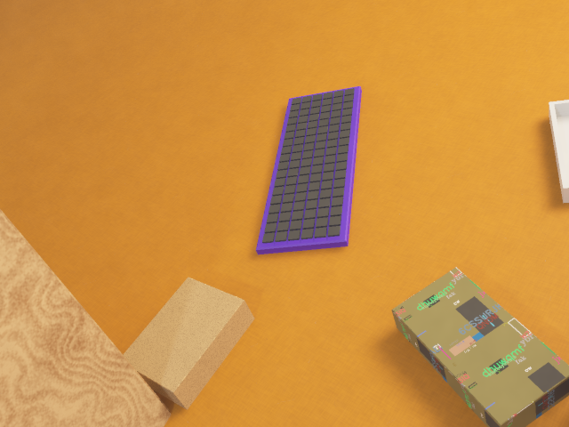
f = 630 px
Q: The surface at 344,237 and the surface at 477,310: which one is nearer to the camera? Tell me briefly.
A: The surface at 477,310 sits closer.
Q: Find the real distance, not the image one, between the box near 188,341 and the surface at 106,318. Measure in cm. Roughly is fine. Tell me briefly.
A: The distance is about 19 cm.
Q: Please report the distance between the lens and the box near 188,341. Measure in cm. Roughly is fine. Tell me briefly.
A: I'd estimate 77 cm.
Q: Compute the norm of the vector from the keyboard near 313,174 to the surface at 311,102. Measure in cm. Roughly is fine. Tell me briefly.
A: I get 19 cm.
Q: How far away does the keyboard near 313,174 sit from the point where this was shot? Measure in cm. Roughly is fine. Tell me briefly.
A: Around 96 cm.
